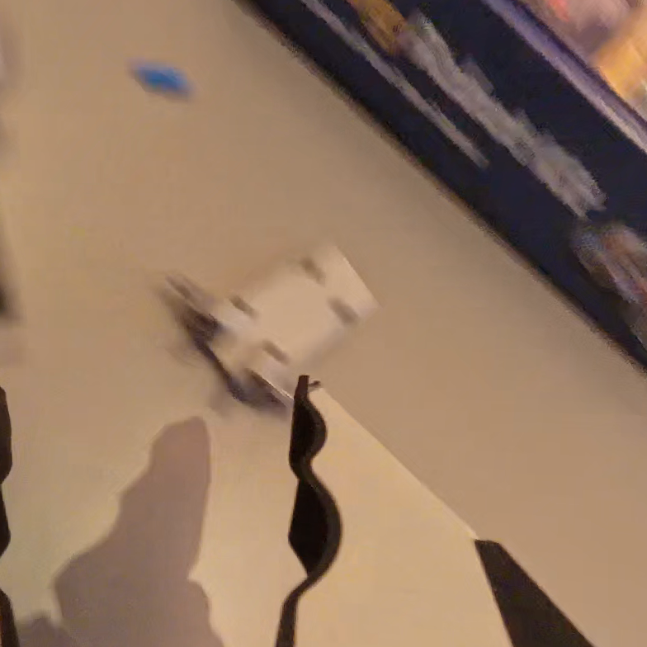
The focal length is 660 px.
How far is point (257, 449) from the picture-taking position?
21.0 centimetres

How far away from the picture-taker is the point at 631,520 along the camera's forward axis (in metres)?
0.253

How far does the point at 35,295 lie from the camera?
19.8 cm

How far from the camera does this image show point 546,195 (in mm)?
250

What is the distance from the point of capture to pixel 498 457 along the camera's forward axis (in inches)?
9.53

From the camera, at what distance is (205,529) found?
7.64 inches

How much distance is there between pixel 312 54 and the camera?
0.264 meters

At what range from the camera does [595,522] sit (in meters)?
0.248
